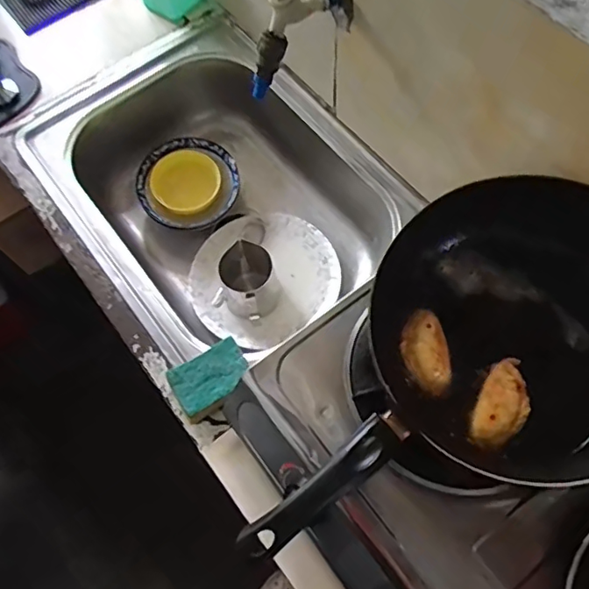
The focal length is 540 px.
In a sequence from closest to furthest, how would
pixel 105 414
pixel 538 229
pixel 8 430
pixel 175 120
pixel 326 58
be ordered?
pixel 538 229, pixel 326 58, pixel 175 120, pixel 8 430, pixel 105 414

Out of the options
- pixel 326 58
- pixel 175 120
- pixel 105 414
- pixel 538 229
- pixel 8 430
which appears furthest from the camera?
pixel 105 414

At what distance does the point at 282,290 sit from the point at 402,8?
43.7 cm

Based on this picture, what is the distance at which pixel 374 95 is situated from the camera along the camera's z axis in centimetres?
73.1

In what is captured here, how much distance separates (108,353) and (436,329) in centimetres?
121.9

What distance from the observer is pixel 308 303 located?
0.87 m

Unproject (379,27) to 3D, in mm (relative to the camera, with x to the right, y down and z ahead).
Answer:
(100, -316, 641)

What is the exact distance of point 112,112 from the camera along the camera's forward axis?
0.91m

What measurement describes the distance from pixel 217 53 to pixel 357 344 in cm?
58.8

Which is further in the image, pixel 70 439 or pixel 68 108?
pixel 70 439

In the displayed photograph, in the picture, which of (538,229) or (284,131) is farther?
(284,131)

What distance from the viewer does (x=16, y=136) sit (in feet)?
2.78

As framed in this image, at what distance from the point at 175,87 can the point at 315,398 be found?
23.92 inches

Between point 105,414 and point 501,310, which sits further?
point 105,414

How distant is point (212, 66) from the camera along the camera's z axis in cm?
89.0

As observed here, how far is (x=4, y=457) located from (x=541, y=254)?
4.421 ft

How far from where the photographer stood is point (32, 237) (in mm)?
1063

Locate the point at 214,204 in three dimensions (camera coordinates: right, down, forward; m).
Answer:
(-0.136, -0.153, 0.920)

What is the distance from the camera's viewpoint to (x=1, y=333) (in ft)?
4.69

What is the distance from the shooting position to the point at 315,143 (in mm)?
897

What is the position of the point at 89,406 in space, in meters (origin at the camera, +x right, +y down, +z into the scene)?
(-0.576, 0.315, 1.523)

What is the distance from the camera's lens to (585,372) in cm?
54.2

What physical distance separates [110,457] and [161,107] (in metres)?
1.03
